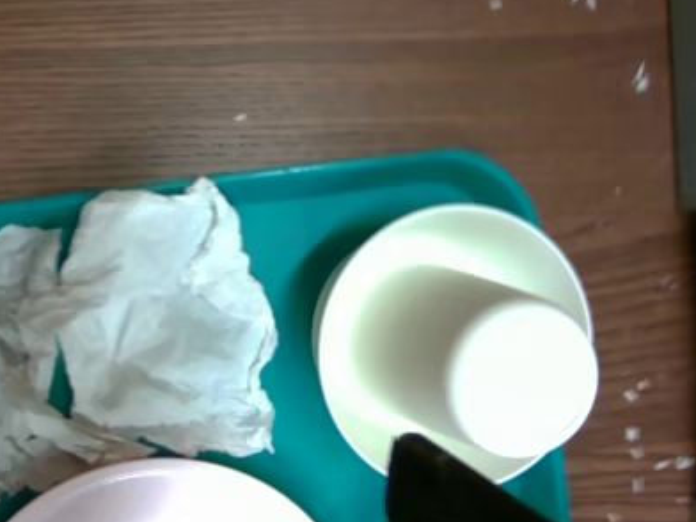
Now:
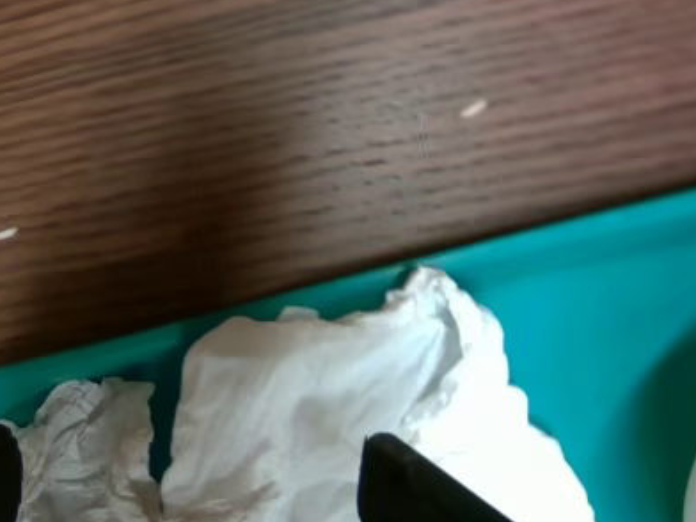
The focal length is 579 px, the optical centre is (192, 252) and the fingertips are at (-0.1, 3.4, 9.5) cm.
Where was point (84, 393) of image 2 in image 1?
[18, 234]
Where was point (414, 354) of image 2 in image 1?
[195, 219]
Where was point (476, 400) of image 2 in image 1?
[225, 256]
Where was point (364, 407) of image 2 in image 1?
[169, 241]
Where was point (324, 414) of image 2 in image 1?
[150, 245]
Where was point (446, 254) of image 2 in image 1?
[217, 177]
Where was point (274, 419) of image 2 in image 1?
[125, 241]
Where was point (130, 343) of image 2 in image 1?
[52, 202]
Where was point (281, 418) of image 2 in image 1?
[128, 241]
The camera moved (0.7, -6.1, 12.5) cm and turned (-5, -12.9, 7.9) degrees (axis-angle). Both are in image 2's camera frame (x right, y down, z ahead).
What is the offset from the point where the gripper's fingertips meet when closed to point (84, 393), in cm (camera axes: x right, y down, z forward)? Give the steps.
In image 1: (18, 234)
Lens distortion: small
Without the rotation = (18, 234) rotated by (5, 12.9, -7.9) degrees = (148, 199)
Shift in y = 199 - 393 = -194 px
Pixels from centre = 199 - 252 = -53 px
Depth = (focal length · move down - pixels from centre · move ahead) / shift = (579 · (-6.1) - (-53) · 12.5) / (-194) = (-3531.9 - (-662.5)) / (-194) = -2869.4 / (-194) = 14.8 cm
Right of the camera = (x - centre x) · depth / focal length = (84 - 192) · 14.8 / 579 = -2.8 cm
Down from the camera = (y - centre y) · depth / focal length = (393 - 252) · 14.8 / 579 = 3.6 cm
Offset = (right, down, depth) - fingertips = (-2.8, 3.6, 14.8) - (-0.1, 3.4, 9.5) = (-2.7, 0.2, 5.3) cm
Is that point where the fingertips would close? no
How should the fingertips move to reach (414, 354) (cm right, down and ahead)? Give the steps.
In image 1: (195, 219)
Lens distortion: small
Without the rotation = (195, 219) rotated by (5, 12.9, -7.9) degrees = (320, 157)
Shift in y = 157 - 354 = -197 px
Pixels from centre = 157 - 252 = -95 px
Depth = (focal length · move down - pixels from centre · move ahead) / shift = (579 · (-6.1) - (-95) · 12.5) / (-197) = (-3531.9 - (-1187.5)) / (-197) = -2344.4 / (-197) = 11.9 cm
Right of the camera = (x - centre x) · depth / focal length = (414 - 192) · 11.9 / 579 = 4.6 cm
Down from the camera = (y - centre y) · depth / focal length = (354 - 252) · 11.9 / 579 = 2.1 cm
Offset = (right, down, depth) - fingertips = (4.6, 2.1, 11.9) - (-0.1, 3.4, 9.5) = (4.7, -1.3, 2.4) cm
Is that point where the fingertips would close? no
